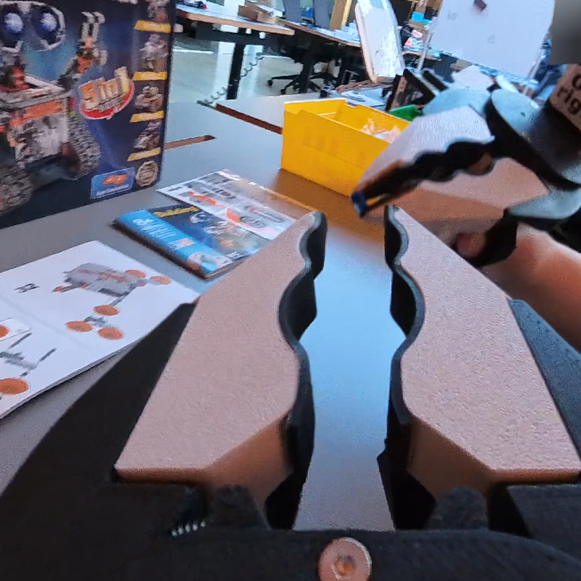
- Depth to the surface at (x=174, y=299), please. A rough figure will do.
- 39 cm.
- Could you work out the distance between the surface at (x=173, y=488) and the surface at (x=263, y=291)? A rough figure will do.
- Just about 4 cm.
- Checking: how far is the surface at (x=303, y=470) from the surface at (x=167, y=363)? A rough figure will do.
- The distance is about 21 cm.
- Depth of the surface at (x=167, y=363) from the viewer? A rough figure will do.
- I'd estimate 9 cm.
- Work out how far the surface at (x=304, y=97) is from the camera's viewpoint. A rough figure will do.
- Somewhere near 131 cm.
